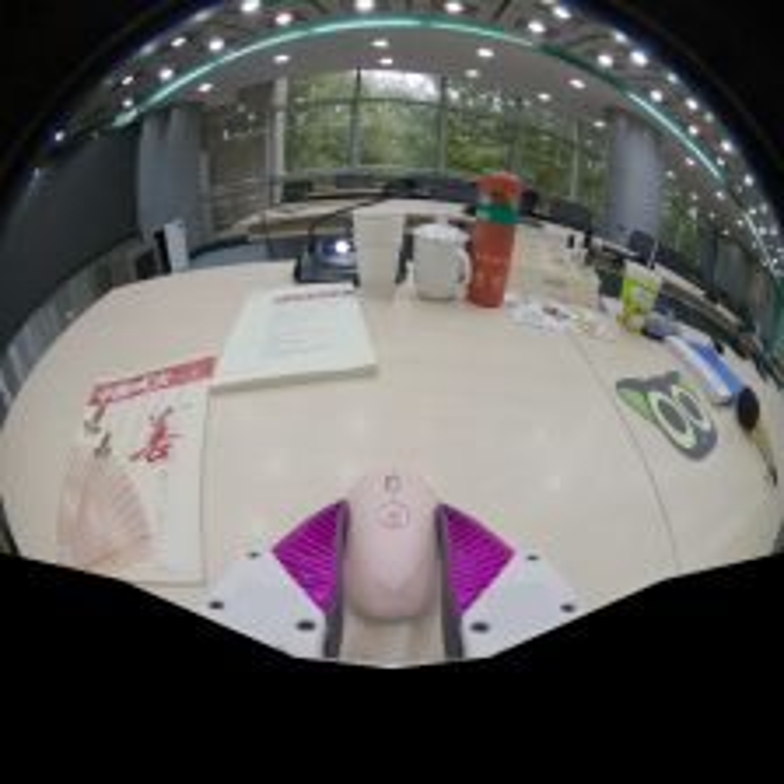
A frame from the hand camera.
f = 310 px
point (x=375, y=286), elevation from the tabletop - 2.0 centimetres
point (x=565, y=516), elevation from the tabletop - 0.0 centimetres
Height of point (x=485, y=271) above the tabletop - 6.0 centimetres
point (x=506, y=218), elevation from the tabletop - 14.9 centimetres
